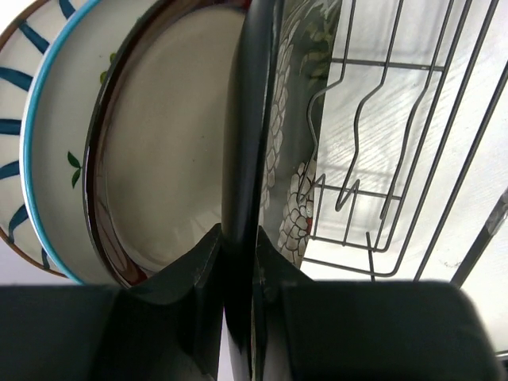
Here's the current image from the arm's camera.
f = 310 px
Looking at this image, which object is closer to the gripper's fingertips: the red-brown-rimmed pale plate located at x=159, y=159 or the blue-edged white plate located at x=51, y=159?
red-brown-rimmed pale plate
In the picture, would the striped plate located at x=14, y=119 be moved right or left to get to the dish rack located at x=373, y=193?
right
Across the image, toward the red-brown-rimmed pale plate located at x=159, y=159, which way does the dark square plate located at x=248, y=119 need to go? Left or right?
left
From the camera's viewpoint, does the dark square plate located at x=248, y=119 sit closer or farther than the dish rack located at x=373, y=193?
closer
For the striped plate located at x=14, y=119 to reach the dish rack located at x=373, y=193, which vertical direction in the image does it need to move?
down
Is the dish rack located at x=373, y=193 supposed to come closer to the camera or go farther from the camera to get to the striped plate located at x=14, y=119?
closer
